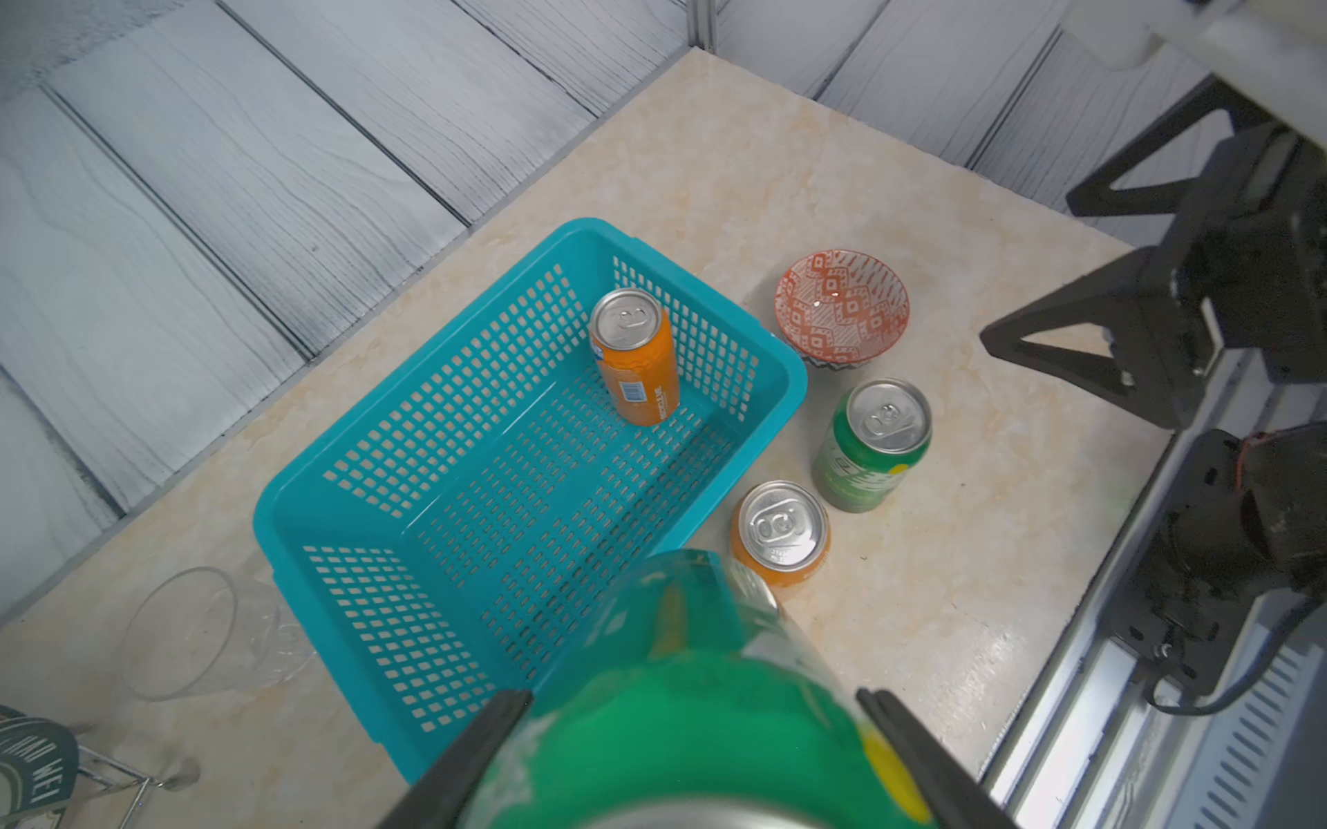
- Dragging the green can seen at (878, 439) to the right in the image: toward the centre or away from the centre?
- away from the centre
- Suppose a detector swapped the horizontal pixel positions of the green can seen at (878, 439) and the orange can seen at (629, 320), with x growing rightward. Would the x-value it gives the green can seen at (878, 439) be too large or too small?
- too small
